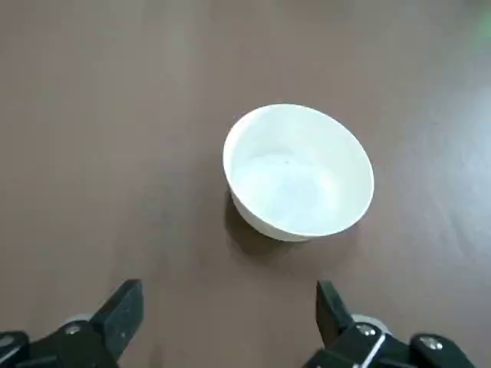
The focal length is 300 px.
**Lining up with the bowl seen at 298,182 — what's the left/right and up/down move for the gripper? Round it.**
2 inches to the right and 2 inches up

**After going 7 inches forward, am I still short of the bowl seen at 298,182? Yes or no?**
No

